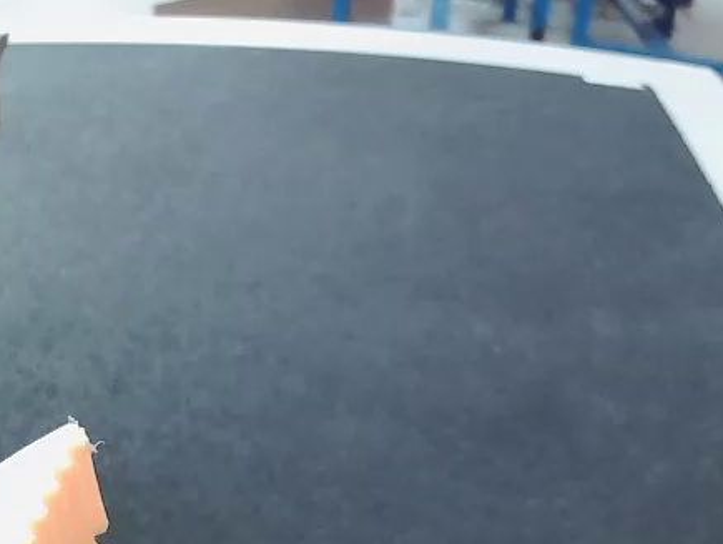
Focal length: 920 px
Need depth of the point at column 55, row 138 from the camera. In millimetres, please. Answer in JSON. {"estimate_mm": 705}
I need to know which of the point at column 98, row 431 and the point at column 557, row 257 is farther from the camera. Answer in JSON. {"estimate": "point at column 557, row 257"}
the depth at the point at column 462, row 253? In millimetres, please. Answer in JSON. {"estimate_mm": 570}
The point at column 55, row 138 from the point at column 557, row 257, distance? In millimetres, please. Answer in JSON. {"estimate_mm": 412}
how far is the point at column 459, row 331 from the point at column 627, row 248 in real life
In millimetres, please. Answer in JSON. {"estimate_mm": 168}
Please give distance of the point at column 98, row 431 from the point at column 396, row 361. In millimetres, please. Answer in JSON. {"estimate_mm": 156}
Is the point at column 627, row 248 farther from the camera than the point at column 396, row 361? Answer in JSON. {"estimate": true}
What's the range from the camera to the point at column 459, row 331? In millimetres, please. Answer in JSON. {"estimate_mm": 492}
